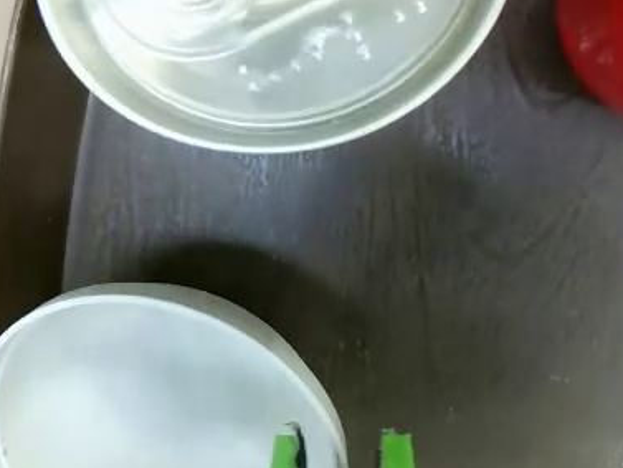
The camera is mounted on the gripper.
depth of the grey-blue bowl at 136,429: 174 mm
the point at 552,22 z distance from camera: 164 mm
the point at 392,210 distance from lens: 182 mm
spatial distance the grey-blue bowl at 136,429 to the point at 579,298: 151 mm
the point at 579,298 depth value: 187 mm
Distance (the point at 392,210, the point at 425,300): 32 mm
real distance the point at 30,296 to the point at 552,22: 186 mm
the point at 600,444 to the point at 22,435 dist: 206 mm
